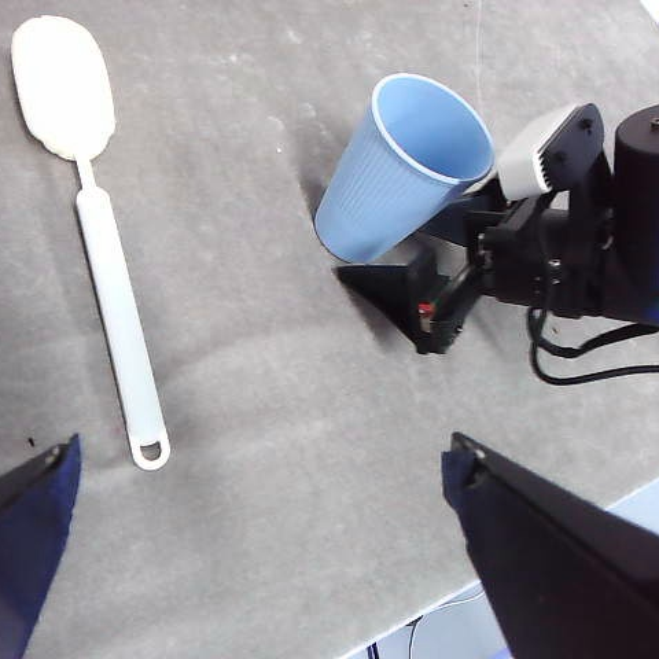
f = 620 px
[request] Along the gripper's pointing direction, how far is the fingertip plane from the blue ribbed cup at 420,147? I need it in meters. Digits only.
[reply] 0.310
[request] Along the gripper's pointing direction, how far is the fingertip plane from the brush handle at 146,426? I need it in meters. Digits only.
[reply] 0.172
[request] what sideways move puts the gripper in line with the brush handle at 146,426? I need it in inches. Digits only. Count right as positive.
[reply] -2.4
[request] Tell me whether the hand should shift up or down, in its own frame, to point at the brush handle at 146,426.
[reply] down
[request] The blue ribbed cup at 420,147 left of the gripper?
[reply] no
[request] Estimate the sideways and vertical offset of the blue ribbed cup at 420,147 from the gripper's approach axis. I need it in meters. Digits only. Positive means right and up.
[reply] [0.102, 0.041]
